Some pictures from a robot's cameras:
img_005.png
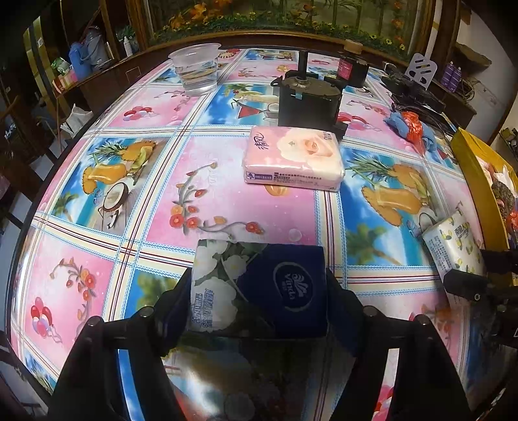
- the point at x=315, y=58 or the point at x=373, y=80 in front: The point at x=373, y=80
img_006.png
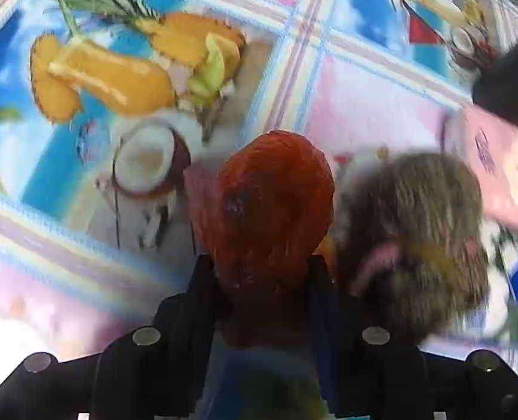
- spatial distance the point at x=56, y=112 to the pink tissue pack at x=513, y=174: 8.2in
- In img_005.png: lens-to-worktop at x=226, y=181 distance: 6.5in
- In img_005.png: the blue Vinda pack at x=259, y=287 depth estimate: 3.7in
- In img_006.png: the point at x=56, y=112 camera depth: 5.1in
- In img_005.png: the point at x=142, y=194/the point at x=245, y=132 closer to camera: The point at x=142, y=194
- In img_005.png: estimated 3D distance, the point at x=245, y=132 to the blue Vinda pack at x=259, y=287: 6.4in
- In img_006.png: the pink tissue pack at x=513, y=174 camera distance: 5.7in
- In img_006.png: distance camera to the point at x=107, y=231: 5.0in
